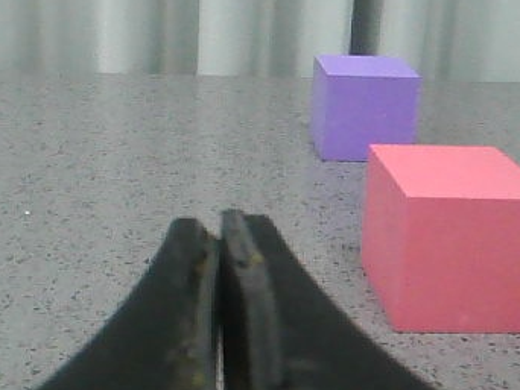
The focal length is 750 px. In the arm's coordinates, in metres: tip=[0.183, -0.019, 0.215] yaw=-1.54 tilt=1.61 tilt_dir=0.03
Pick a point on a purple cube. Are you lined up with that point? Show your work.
Purple cube: at (365, 93)
Going straight down, the gripper lands: below the picture
Gap right in the picture ~ 0.107 m
Gap up in the picture ~ 0.359 m
Picture right, in the arm's axes = (cos(yaw), sin(yaw)) = (cos(-1.54), sin(-1.54)) = (0.031, -1.000)
Picture up, in the arm's axes = (-sin(yaw), cos(yaw)) = (1.000, 0.031)
Move = gap right * picture right + gap up * picture up = 0.107 * (0.031, -1.000) + 0.359 * (1.000, 0.031) = (0.362, -0.096) m
Goal = tip + move = (0.183, -0.019) + (0.362, -0.096) = (0.545, -0.115) m
Distance to move = sqrt(0.362**2 + (-0.096)**2) = 0.375 m
Lined up (within 0.02 m)? 0.375 >= 0.02, so no
